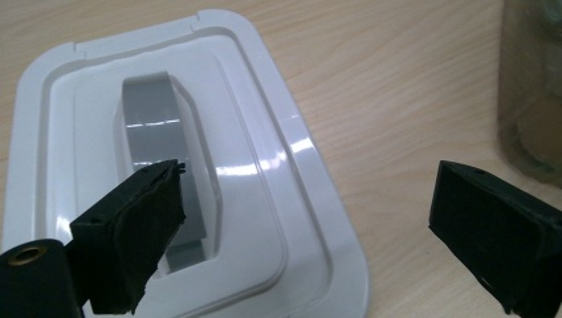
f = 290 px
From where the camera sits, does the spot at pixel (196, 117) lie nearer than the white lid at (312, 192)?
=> No.
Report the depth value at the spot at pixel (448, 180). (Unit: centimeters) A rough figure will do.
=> 8
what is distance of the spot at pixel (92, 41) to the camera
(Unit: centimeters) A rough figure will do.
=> 22
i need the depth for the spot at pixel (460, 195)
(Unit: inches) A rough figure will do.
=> 3
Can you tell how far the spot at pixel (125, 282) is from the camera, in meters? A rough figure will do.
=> 0.06
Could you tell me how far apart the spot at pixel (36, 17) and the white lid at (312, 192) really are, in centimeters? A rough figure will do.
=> 27
